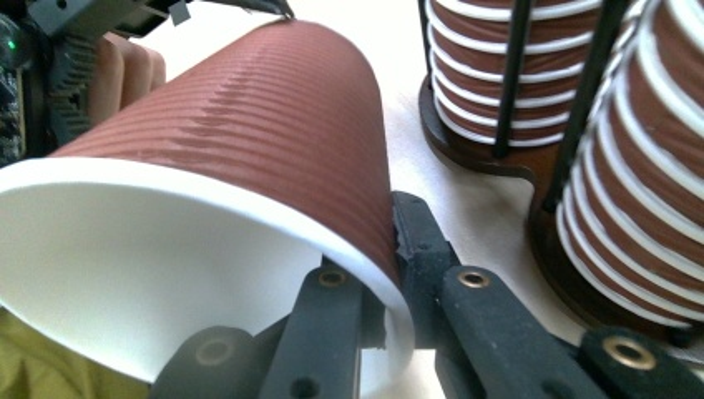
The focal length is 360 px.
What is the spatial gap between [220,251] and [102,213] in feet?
0.159

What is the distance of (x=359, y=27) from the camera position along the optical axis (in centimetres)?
29.3

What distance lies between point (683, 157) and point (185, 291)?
0.157 metres

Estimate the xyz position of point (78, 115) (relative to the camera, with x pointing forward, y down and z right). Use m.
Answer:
(0.135, -0.031, -0.103)

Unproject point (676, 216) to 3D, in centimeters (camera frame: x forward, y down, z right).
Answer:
(9.2, 0.5, 8.4)

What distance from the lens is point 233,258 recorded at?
142 millimetres

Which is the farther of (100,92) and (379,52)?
(379,52)

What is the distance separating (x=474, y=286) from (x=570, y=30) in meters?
0.113

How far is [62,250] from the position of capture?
3.70 inches

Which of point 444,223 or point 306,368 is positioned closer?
point 306,368

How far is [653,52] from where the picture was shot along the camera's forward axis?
0.277 feet

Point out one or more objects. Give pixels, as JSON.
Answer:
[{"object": "dark wire holder", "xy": [515, 167]}]

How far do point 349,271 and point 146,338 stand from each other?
95mm

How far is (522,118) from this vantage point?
0.168m

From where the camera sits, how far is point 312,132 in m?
0.080

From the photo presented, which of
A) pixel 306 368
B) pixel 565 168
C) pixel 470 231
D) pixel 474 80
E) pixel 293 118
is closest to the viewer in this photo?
pixel 306 368

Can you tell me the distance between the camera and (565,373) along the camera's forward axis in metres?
0.048

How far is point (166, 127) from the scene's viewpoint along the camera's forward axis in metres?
0.067
